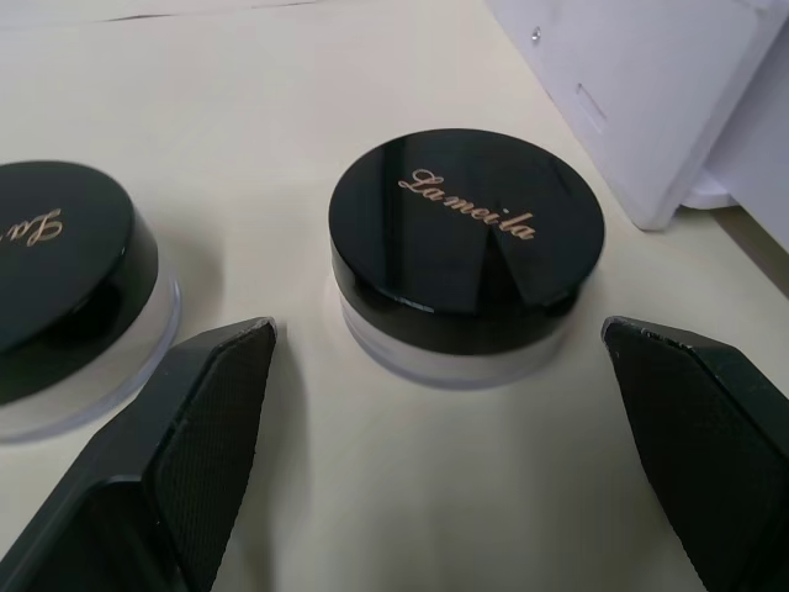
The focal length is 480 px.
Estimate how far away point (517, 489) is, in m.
0.086
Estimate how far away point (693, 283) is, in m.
0.112
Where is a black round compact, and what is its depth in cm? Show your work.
Pixel: (466, 231)
Edge pixels: (333, 258), (598, 258)
Size in the image = 598 - 333 = 265 px
Actual size ≈ 4.6 cm
Distance from the camera = focal length × actual size / size in the image = 480 × 4.6 / 265 = 8.3 cm
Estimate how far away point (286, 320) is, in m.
0.104
